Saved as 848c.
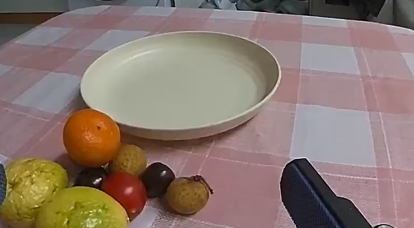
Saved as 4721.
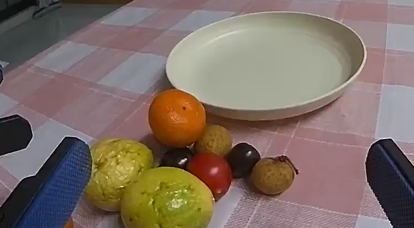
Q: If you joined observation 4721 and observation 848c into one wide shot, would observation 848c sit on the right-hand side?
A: yes
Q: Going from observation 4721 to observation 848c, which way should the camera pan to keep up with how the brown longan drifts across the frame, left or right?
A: left
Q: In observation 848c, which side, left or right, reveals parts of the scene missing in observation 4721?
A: right
